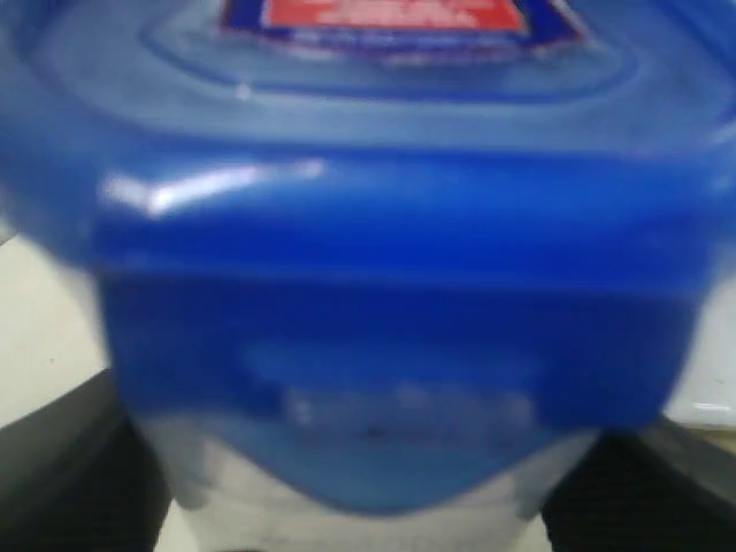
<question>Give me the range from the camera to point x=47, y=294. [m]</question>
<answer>0.38</answer>
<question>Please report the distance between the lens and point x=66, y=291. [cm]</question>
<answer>37</answer>
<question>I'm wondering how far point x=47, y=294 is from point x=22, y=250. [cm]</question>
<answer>9</answer>
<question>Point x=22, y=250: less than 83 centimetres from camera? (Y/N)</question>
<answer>Y</answer>
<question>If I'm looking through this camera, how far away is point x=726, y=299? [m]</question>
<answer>0.25</answer>
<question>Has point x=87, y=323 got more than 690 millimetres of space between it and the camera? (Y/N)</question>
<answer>N</answer>
